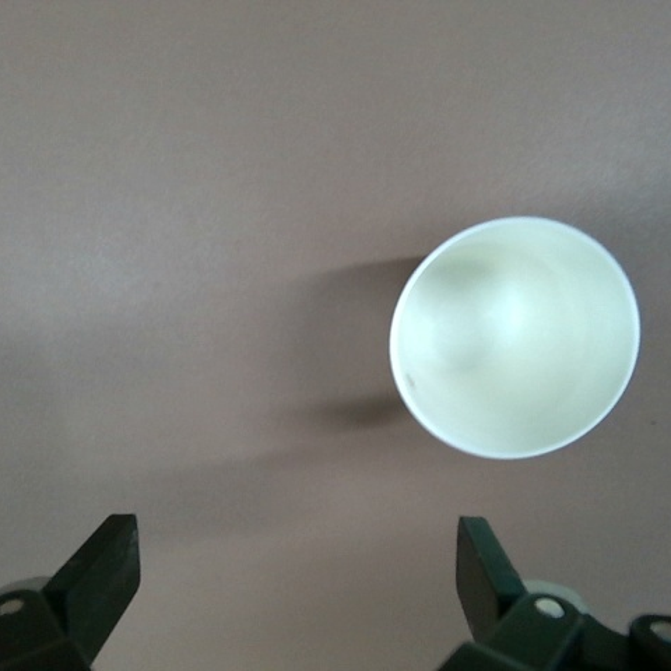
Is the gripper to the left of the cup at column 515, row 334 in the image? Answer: yes
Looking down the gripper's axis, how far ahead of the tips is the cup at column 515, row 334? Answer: 0.089 metres or so.
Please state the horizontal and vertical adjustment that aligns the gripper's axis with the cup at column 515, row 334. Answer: Move the gripper 0.094 metres to the right and 0.058 metres up.
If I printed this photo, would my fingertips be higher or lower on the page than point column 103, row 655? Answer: The fingertips are higher in the photo.
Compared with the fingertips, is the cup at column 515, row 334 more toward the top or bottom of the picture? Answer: The cup at column 515, row 334 is closer to the top edge than the fingertips.
